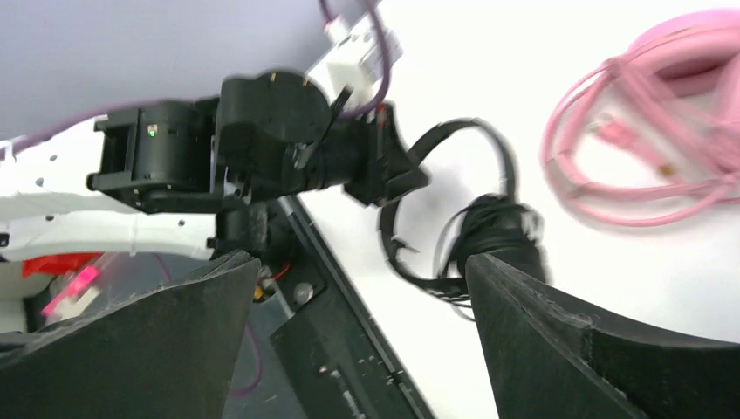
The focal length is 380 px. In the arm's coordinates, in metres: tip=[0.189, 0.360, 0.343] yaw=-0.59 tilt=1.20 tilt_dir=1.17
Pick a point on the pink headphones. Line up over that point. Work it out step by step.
Pink headphones: at (679, 63)
Spot straight below the gripper: (491, 296)
Error right in the picture ≈ 0.201 m
Error up in the picture ≈ 0.205 m
Picture right, in the arm's axes = (cos(yaw), sin(yaw)) = (cos(-0.59), sin(-0.59)) = (0.831, -0.556)
Picture up, in the arm's axes = (-sin(yaw), cos(yaw)) = (0.556, 0.831)
Move = error right * picture right + error up * picture up = 0.201 * (0.831, -0.556) + 0.205 * (0.556, 0.831) = (0.281, 0.059) m
Target = tip + move = (0.189, 0.360) + (0.281, 0.059) = (0.470, 0.419) m
Length of the move = sqrt(0.281^2 + 0.059^2) = 0.287 m
Lined up before the move (within 0.02 m)? 0.287 >= 0.02, so no
